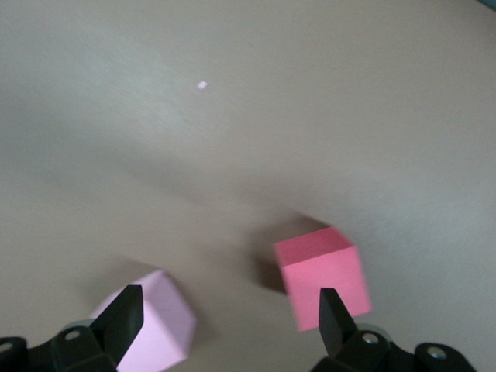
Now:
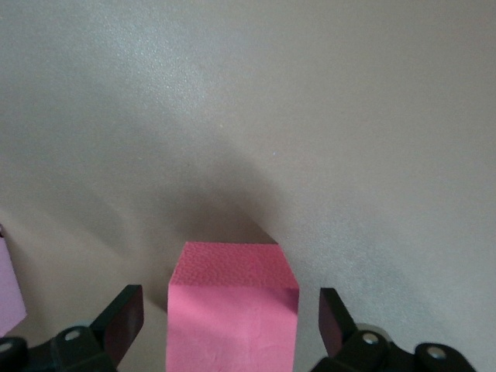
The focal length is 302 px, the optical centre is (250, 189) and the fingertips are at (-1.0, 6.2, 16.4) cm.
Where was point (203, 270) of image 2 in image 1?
[296, 254]
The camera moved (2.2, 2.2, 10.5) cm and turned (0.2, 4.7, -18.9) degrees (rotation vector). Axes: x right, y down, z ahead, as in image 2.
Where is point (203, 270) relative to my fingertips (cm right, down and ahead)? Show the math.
Match in image 1: (296, 254)
Lens distortion: small
With the camera's turn undone = (296, 254) rotated by (-0.2, -4.7, 18.9) degrees = (248, 262)
Parallax in x = 248 − 203 = 45 px
Pixels from centre = 248 − 250 = -2 px
Depth = (focal length × move right − pixels from centre × move ahead) ÷ parallax = (302 × 2.2 − (-2) × 10.5) ÷ 45 = (664.4 − (-21)) ÷ 45 = 685.4 ÷ 45 = 15.2 cm
Right of the camera = (x − centre x) × depth ÷ focal length = (203 − 250) × 15.2 ÷ 302 = -2.4 cm
Down from the camera = (y − centre y) × depth ÷ focal length = (270 − 189) × 15.2 ÷ 302 = 4.1 cm
Offset = (right, down, depth) − fingertips = (-2.4, 4.1, 15.2) − (-1.0, 6.2, 16.4) = (-1.4, -2.1, -1.2) cm
Is that point where the fingertips would close? no
